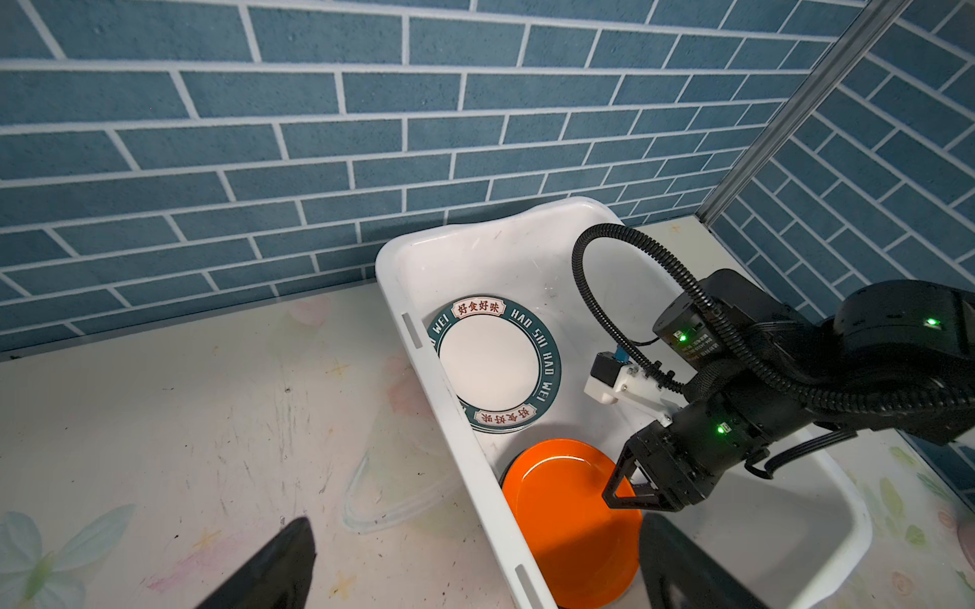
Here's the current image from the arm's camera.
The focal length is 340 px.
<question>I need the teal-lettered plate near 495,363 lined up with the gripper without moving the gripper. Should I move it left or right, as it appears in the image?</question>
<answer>left</answer>
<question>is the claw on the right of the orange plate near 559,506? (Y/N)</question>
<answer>N</answer>
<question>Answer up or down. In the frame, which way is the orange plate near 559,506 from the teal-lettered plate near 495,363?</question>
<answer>down</answer>
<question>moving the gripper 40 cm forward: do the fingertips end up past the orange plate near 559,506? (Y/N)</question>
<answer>Y</answer>
